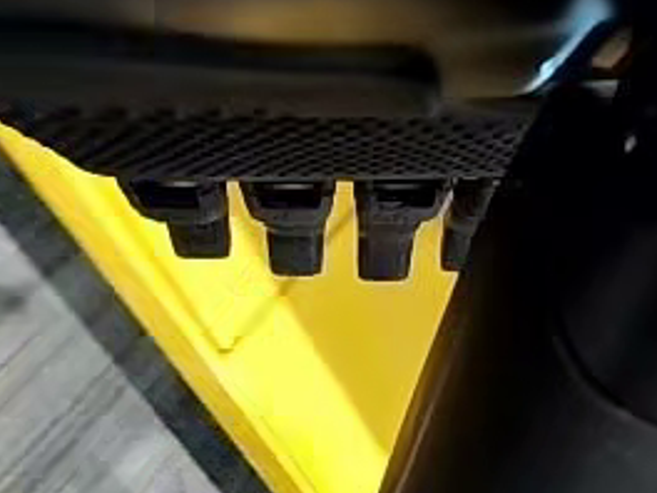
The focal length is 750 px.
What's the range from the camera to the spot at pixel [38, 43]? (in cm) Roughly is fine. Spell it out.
six centimetres
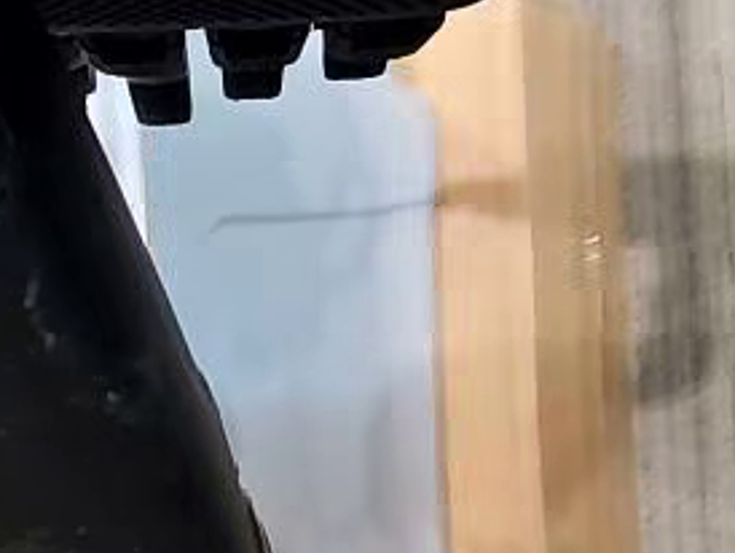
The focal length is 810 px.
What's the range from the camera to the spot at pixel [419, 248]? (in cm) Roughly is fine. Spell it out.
fifty-five centimetres
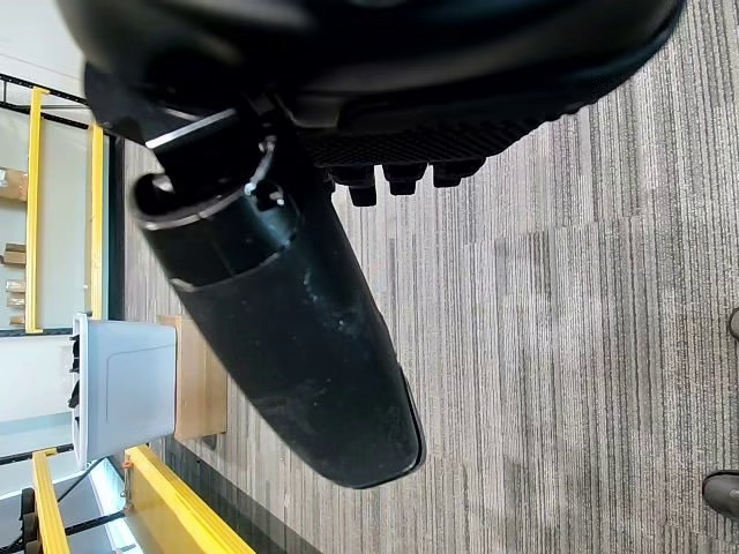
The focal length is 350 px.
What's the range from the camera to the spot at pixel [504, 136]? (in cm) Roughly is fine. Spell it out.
seven centimetres
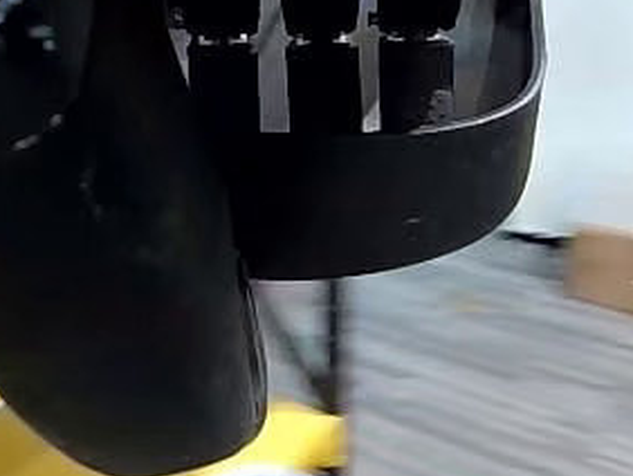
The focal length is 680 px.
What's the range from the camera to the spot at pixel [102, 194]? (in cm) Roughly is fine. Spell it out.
six centimetres
